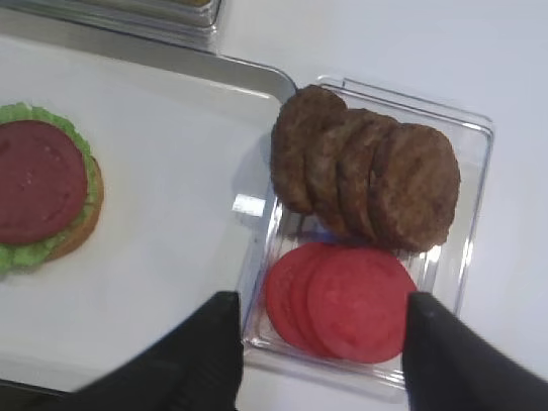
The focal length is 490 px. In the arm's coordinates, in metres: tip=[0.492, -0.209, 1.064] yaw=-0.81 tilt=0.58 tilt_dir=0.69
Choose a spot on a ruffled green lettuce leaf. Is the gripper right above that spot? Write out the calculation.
Ruffled green lettuce leaf: at (14, 257)
Where the gripper would land: (310, 327)
Offset right in the picture ≈ -0.191 m
Offset up in the picture ≈ 0.046 m
Picture right, in the arm's axes = (cos(yaw), sin(yaw)) = (cos(-0.81), sin(-0.81)) = (0.689, -0.724)
Picture up, in the arm's axes = (-sin(yaw), cos(yaw)) = (0.724, 0.689)
Move = offset right × picture right + offset up × picture up = -0.191 × (0.689, -0.724) + 0.046 × (0.724, 0.689) = (-0.098, 0.170) m
Goal = tip + move = (0.492, -0.209) + (-0.098, 0.170) = (0.394, -0.039) m
Length of the move = √((-0.098)² + 0.170²) = 0.196 m
Lined up (within 0.02 m)? 0.196 ≥ 0.02, so no
